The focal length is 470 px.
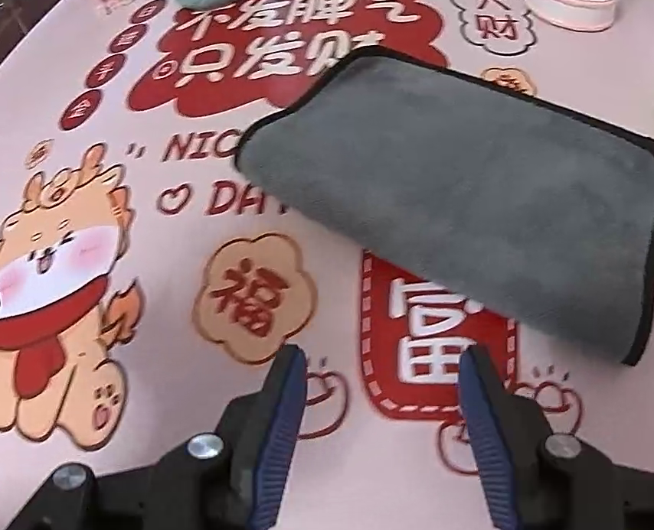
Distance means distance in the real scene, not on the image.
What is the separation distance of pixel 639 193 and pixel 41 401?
45.1cm

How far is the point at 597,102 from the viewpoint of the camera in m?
0.34

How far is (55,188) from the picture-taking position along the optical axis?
0.39 meters

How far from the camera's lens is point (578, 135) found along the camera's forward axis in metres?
0.31

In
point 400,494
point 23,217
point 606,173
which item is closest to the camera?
point 400,494

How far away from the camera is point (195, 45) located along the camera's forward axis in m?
0.47

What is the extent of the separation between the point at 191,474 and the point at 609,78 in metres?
0.44

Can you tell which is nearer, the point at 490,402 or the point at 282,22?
the point at 490,402

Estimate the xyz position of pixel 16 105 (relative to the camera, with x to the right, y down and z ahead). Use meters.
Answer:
(-0.422, -0.201, 0.499)

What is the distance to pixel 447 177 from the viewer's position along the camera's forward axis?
0.31 m

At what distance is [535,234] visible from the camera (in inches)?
10.68

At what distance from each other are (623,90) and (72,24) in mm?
760

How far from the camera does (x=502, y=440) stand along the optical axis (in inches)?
3.16

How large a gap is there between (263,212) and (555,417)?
0.767 ft

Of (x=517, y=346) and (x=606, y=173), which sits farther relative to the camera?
(x=606, y=173)

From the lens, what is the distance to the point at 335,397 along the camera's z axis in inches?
10.10

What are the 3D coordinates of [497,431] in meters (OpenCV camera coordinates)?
(0.032, 0.033, 0.083)

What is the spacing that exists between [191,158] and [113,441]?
23.0cm

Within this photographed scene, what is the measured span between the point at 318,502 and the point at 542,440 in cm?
18.4

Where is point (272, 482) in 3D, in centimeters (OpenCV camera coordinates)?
(-1.1, 4.2, 8.3)

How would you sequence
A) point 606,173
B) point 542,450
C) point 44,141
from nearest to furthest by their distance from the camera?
point 542,450 < point 606,173 < point 44,141

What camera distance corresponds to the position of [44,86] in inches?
19.81

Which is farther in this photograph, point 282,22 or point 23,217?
point 282,22
